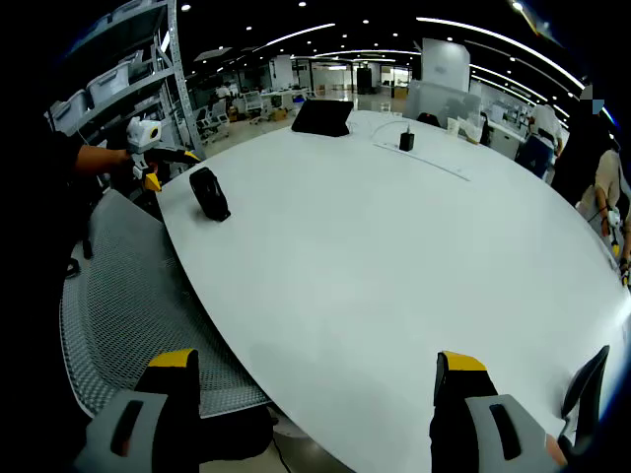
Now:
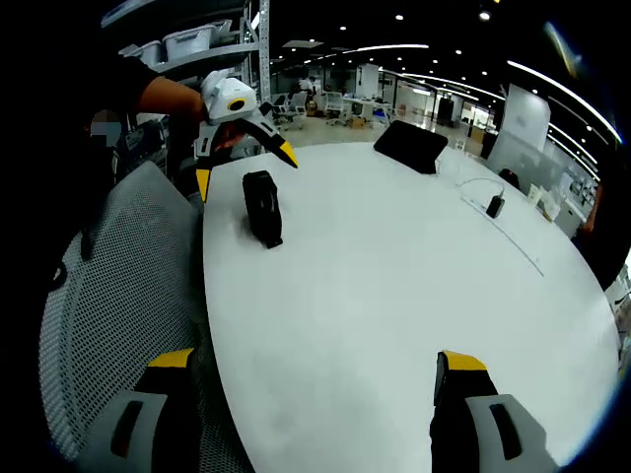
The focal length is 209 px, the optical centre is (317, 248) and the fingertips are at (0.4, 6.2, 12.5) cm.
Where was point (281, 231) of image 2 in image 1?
[228, 207]
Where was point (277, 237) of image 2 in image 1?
[225, 212]
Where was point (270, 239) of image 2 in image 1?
[221, 216]
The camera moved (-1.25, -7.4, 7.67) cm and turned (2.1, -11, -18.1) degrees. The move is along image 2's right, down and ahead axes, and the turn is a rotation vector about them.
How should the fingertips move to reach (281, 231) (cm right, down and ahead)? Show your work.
Same point in image 1: (228, 207)
Lens distortion: too large to triangulate
Depth: about 31.3 cm
Right of the camera = (x - centre x) * depth / focal length = (281 - 317) * 31.3 / 209 = -5.4 cm
Down from the camera = (y - centre y) * depth / focal length = (231 - 248) * 31.3 / 209 = -2.5 cm
From the fingertips = (right, down, depth) - fingertips = (-5.4, -2.5, 31.3) - (0.4, 6.2, 12.5) = (-5.8, -8.7, 18.8) cm
Between the fingers? no
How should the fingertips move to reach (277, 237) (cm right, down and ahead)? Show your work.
Same point in image 1: (225, 212)
Lens distortion: too large to triangulate
Depth: about 29.0 cm
Right of the camera: about -5.7 cm
Down from the camera: about -1.5 cm
From the fingertips = (right, down, depth) - fingertips = (-5.7, -1.5, 29.0) - (0.4, 6.2, 12.5) = (-6.1, -7.7, 16.5) cm
Between the fingers? no
